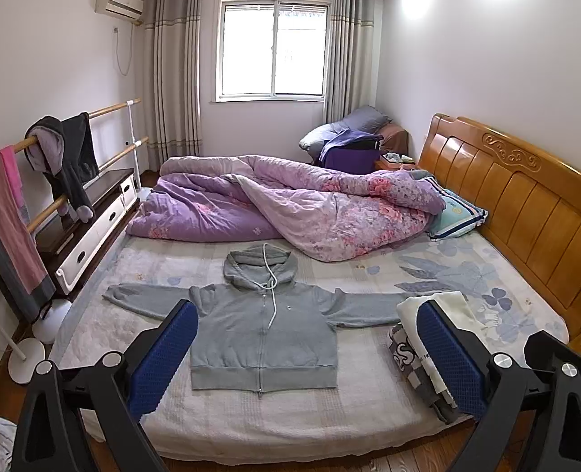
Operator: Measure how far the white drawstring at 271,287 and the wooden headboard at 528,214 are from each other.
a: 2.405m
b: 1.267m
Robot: b
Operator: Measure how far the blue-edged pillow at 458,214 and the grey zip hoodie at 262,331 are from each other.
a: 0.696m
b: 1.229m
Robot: b
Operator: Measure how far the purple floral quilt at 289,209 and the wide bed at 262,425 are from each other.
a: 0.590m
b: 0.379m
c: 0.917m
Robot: c
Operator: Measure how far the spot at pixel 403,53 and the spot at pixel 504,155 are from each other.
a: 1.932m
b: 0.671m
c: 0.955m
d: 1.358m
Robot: a
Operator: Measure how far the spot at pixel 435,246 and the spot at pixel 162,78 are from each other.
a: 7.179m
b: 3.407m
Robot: b
